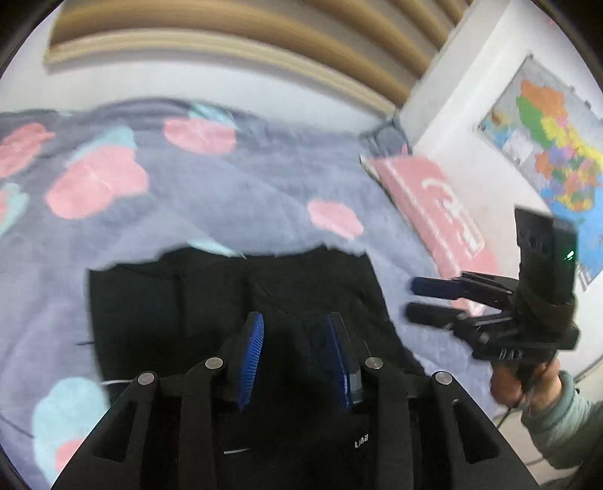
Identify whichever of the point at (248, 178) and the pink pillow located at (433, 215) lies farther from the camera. pink pillow located at (433, 215)
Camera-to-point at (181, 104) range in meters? 0.539
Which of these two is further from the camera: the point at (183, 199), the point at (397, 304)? point at (397, 304)
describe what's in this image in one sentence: A black garment lies on a bed with a grey-purple floral cover and a pink pillow, with gripper fingers in the foreground, a hand holding another black gripper device on the right, and a colourful map on the wall.
